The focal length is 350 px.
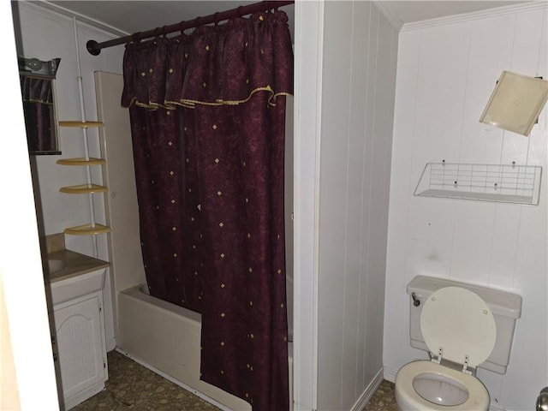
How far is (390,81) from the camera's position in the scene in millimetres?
2012

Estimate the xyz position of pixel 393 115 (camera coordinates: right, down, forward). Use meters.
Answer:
(0.72, -0.55, 2.12)

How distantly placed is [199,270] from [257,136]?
3.44 feet

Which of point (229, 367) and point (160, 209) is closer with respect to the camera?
point (229, 367)

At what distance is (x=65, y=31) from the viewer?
2197 millimetres

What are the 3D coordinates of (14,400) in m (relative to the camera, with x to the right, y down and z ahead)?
(-0.34, 0.26, 0.46)

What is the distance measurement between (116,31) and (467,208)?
2526 mm

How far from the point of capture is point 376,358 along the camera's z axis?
89.7 inches

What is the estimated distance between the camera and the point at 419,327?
6.71ft

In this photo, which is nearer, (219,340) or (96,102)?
(219,340)

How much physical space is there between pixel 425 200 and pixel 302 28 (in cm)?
126

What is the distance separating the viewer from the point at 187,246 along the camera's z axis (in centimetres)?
239

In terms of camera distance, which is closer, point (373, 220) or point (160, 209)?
point (373, 220)

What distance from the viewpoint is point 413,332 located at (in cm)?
208

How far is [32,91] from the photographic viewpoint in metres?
2.03

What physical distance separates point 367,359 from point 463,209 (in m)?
1.06

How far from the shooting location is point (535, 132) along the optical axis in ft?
5.81

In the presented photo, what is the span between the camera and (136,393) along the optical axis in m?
2.20

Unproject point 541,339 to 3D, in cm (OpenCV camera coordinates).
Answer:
(142, 71, 186)

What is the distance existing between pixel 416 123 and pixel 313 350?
1410 millimetres

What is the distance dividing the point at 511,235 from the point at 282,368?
1407 millimetres
